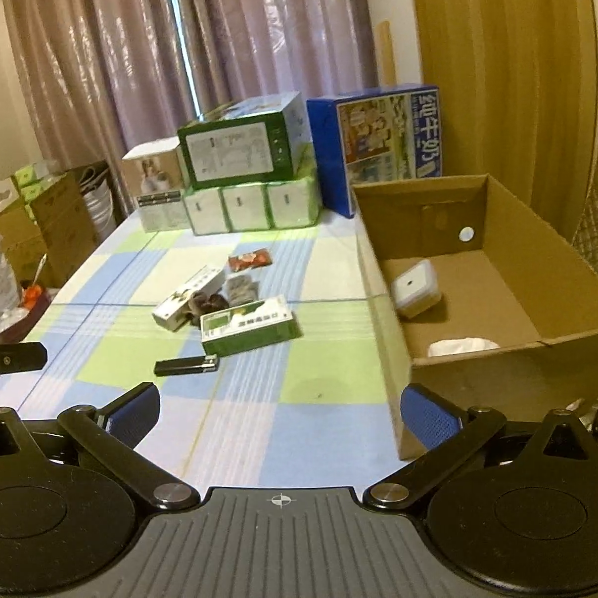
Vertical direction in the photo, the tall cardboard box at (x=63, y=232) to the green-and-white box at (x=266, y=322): down.
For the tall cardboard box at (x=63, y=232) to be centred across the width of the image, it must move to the right.
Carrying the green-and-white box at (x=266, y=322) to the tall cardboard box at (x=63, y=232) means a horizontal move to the left in the frame.
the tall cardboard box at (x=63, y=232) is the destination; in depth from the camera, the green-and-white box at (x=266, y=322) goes farther
